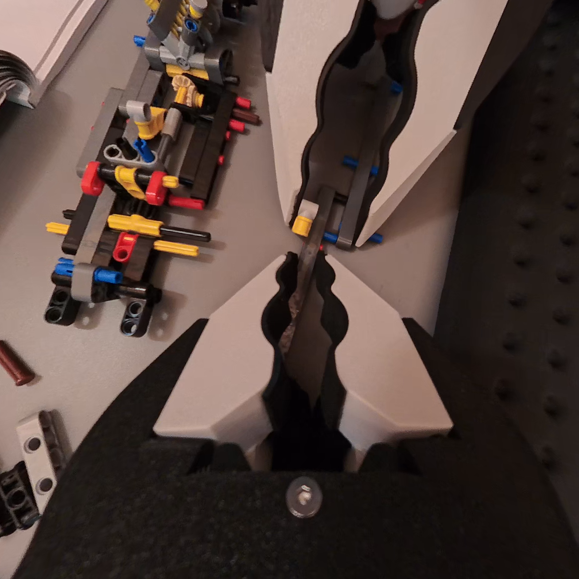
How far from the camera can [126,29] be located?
0.185 meters

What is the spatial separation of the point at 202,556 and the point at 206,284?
11.6 cm

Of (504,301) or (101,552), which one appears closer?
(101,552)

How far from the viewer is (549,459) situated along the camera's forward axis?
0.115 meters

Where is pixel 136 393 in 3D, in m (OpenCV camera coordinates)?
(-0.037, 0.025, 0.074)

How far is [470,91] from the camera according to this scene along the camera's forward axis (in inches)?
4.15

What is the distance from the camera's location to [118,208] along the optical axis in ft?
0.493

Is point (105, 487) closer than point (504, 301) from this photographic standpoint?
Yes

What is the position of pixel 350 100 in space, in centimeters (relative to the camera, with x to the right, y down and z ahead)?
(3.9, -11.7, 18.1)

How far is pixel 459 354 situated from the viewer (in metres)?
0.130

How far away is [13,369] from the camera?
0.130 meters

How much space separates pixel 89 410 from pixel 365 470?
0.127 metres

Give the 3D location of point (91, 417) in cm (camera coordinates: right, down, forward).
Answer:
(-8.4, 5.5, 13.1)

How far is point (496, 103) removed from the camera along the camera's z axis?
0.170m

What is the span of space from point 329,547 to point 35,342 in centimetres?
15.2

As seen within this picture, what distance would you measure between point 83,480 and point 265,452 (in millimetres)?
85

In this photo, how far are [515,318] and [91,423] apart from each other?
0.195 meters

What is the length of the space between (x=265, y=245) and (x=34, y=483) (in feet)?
0.437

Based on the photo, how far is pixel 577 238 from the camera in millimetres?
143

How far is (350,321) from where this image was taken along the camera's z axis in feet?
0.305
